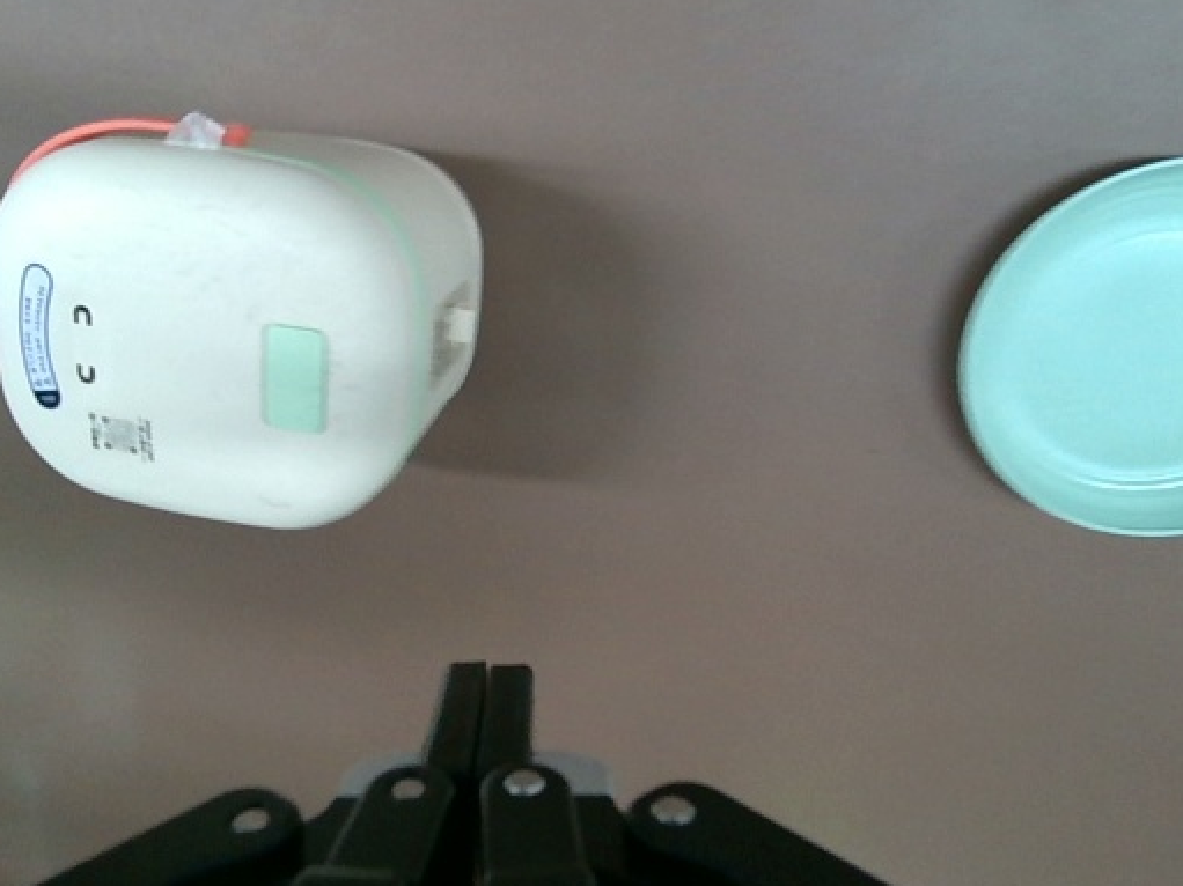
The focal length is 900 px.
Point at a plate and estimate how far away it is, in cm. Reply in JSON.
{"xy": [1119, 382], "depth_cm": 46.5}
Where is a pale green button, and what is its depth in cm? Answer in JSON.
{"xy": [295, 352], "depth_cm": 35.4}
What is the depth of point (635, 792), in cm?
61.7
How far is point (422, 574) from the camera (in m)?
0.594
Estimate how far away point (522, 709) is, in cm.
13.3
